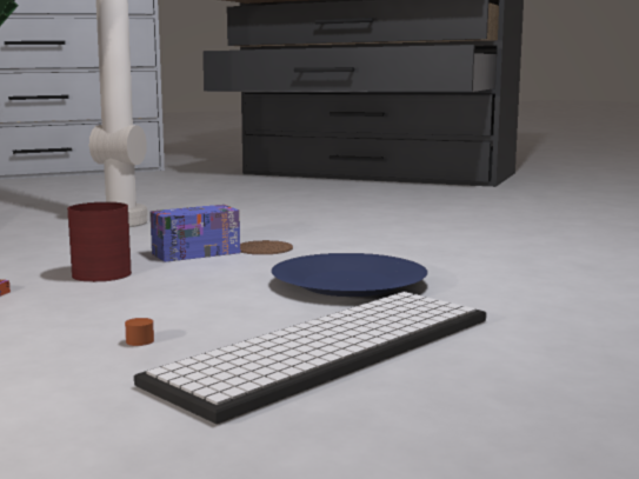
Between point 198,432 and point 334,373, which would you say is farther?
point 334,373

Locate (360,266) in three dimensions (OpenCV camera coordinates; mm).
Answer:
(64, 42, 1296)

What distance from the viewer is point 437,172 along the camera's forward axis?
2.220 m

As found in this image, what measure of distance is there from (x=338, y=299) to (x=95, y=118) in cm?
153.0

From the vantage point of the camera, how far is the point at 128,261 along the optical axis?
1266 millimetres

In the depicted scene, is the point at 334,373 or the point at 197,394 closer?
the point at 197,394

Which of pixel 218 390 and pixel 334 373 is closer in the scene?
pixel 218 390

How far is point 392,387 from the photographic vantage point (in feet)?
2.736

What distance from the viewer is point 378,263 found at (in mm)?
1297

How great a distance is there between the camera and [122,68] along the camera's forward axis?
1612 millimetres

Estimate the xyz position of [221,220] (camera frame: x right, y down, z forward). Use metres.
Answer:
(-0.164, -0.032, 1.395)

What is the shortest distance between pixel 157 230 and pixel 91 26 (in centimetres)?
123.9

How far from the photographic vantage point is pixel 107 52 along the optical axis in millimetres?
1598

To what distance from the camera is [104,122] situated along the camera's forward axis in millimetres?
1632

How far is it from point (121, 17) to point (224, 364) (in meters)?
0.975

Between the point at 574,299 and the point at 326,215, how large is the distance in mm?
719

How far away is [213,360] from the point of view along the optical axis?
857 mm
